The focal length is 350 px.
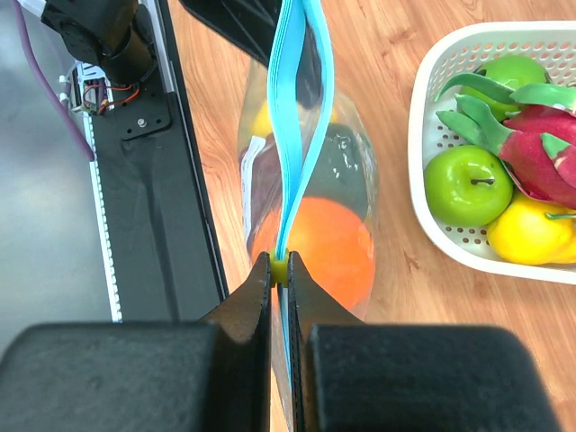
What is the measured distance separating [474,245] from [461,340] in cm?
38.0

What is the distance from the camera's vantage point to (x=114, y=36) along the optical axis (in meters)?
0.360

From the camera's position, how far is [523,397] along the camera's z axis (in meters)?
0.030

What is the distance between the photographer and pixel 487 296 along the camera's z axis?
35.8cm

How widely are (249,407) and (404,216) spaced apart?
1.168 ft

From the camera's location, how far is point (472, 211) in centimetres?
31.2

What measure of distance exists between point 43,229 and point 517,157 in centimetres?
52.2

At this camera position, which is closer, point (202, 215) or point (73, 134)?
point (202, 215)

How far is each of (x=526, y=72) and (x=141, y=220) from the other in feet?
1.414

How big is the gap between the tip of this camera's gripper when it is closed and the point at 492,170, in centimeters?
25.2

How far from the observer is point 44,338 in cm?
3.4

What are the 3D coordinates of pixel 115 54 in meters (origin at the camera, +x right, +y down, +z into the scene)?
(-0.191, -0.181, 0.390)

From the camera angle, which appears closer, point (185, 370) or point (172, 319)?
point (185, 370)

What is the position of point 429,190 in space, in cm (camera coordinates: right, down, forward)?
(13.9, -2.3, 33.1)

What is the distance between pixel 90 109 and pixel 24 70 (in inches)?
5.38

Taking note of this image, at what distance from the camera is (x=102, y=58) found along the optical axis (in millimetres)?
385

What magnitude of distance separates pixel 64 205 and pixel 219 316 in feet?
1.466

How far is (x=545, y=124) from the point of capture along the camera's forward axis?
260 mm

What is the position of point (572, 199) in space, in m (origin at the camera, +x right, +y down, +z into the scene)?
(0.221, -0.011, 0.264)

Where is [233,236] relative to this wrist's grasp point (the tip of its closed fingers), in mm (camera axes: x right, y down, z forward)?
(-58, 5, 258)

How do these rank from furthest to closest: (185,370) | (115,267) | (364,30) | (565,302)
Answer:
(364,30) → (115,267) → (565,302) → (185,370)

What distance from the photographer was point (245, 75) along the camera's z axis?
0.452m

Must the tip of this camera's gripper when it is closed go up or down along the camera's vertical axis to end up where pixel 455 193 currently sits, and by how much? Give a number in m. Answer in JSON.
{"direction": "up", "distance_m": 0.040}

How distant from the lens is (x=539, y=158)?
0.263 m

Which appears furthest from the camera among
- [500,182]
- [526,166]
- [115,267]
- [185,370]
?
[115,267]

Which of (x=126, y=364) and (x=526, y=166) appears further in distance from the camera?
(x=526, y=166)

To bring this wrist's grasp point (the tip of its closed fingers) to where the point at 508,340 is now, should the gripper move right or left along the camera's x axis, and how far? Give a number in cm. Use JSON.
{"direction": "right", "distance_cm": 2.3}
